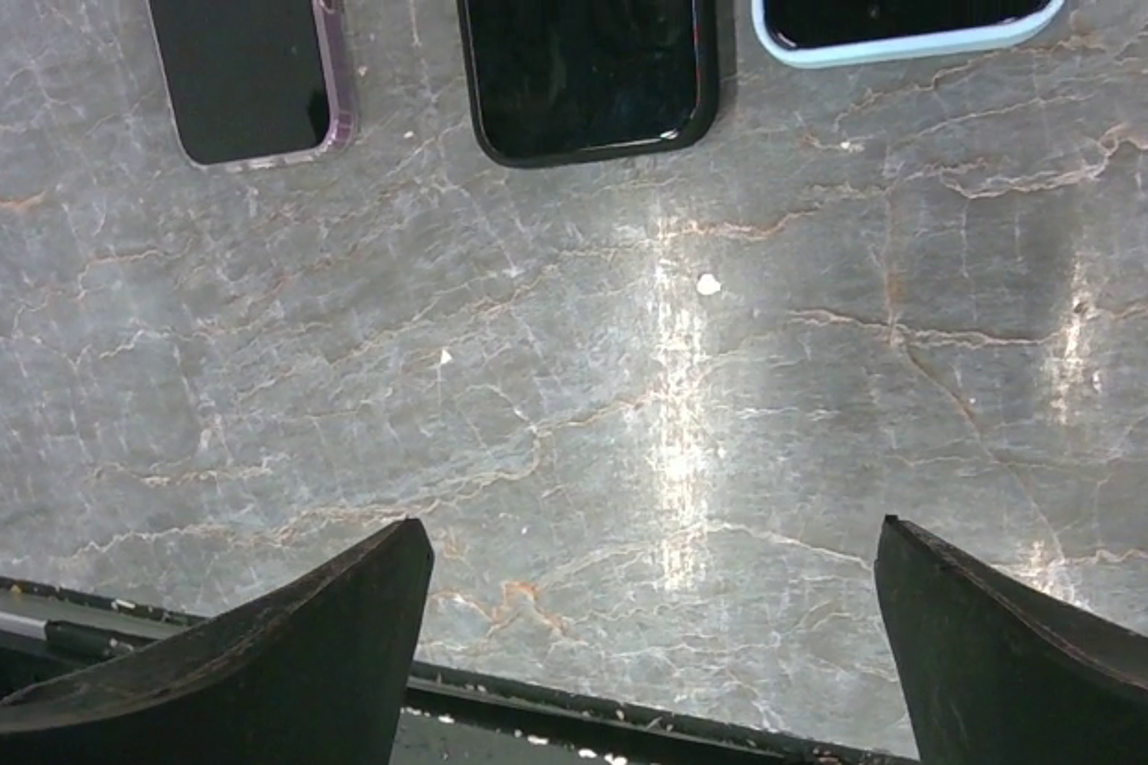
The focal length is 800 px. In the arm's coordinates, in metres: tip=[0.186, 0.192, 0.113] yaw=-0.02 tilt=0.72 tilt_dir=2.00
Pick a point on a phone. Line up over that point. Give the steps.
Phone: pixel (591, 69)
Going straight down, the gripper lands at: (776, 423)
Gap right in the image ≈ -0.053 m
Gap up in the image ≈ 0.102 m
Image right, in the arm's axes = (cos(yaw), sin(yaw)) = (cos(-0.02), sin(-0.02)) = (1.000, -0.020)
Image up, in the arm's axes = (-sin(yaw), cos(yaw)) = (0.020, 1.000)
Move = gap right * image right + gap up * image up = -0.053 * (1.000, -0.020) + 0.102 * (0.020, 1.000) = (-0.051, 0.103) m
Goal = tip + move = (0.186, 0.192) + (-0.051, 0.103) = (0.135, 0.295) m
Distance to move = sqrt((-0.051)^2 + 0.103^2) = 0.115 m
Lined up before moving (within 0.02 m)? 0.115 >= 0.02, so no
